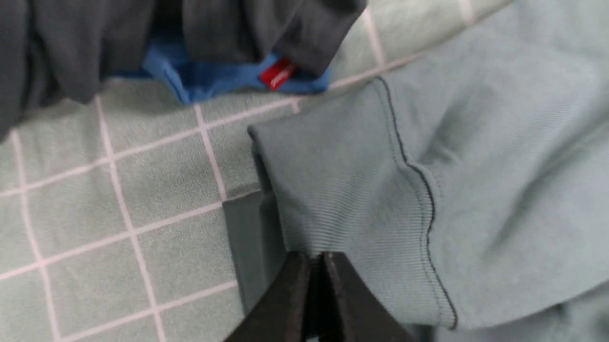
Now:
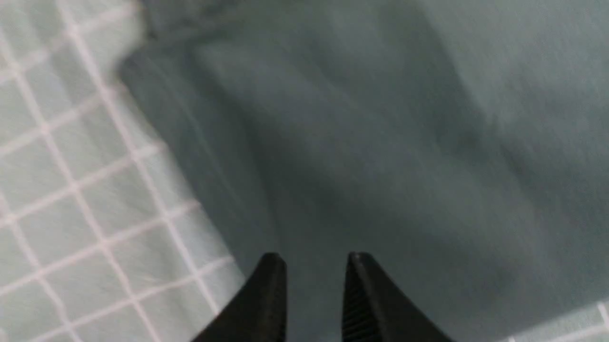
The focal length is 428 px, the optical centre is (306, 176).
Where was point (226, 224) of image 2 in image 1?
out of view
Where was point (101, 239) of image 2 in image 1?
out of view
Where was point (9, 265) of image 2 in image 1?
out of view
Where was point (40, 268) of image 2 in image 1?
out of view
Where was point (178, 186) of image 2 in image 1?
out of view
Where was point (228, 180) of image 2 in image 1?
out of view
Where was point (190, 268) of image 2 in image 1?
out of view
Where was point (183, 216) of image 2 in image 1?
out of view
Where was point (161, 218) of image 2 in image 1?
out of view
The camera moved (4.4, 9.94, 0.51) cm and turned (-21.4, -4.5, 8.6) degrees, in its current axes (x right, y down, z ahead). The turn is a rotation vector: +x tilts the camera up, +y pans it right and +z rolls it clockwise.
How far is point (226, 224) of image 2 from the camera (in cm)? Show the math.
Match in image 1: out of view, so can't triangulate
Depth by eye: about 24.1 cm
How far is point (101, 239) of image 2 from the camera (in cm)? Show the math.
Match in image 1: out of view, so can't triangulate
Depth by eye: about 25.3 cm
